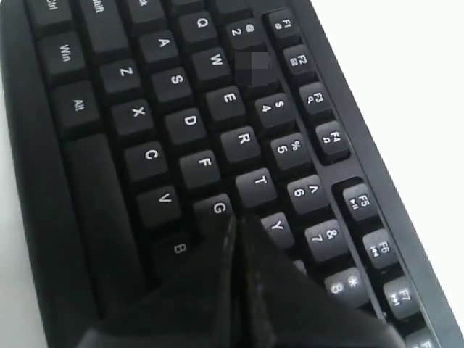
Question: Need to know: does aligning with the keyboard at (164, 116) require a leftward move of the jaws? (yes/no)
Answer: Yes.

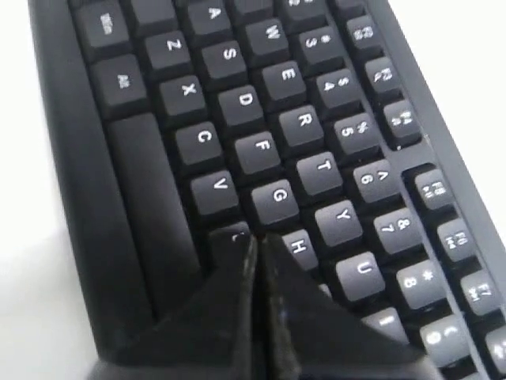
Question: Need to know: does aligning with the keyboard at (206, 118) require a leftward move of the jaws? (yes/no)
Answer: Yes.

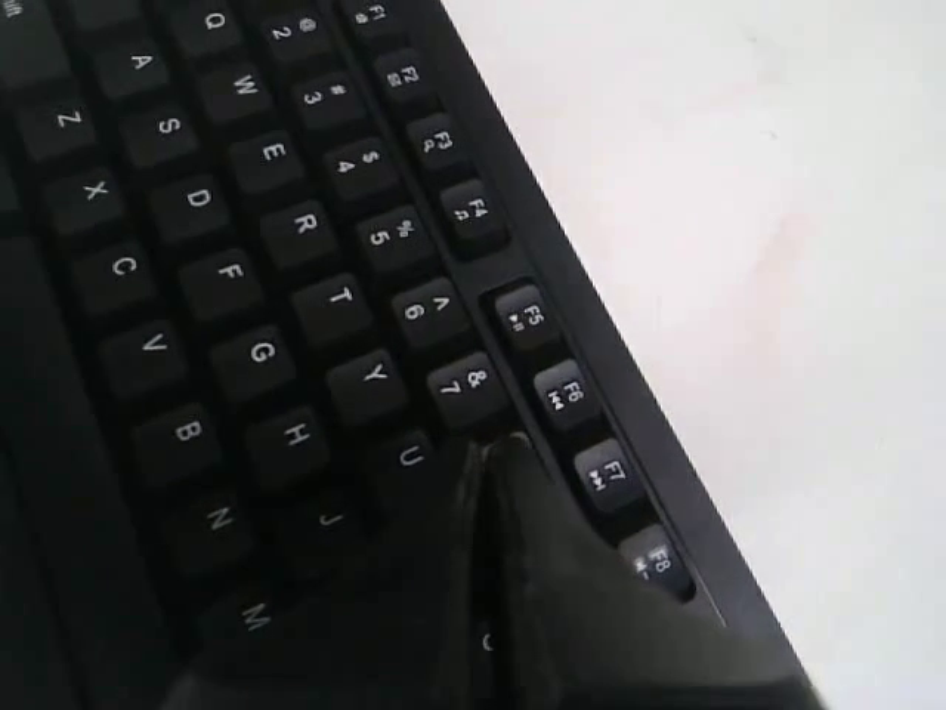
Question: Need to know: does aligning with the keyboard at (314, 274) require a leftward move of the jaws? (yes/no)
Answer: Yes.

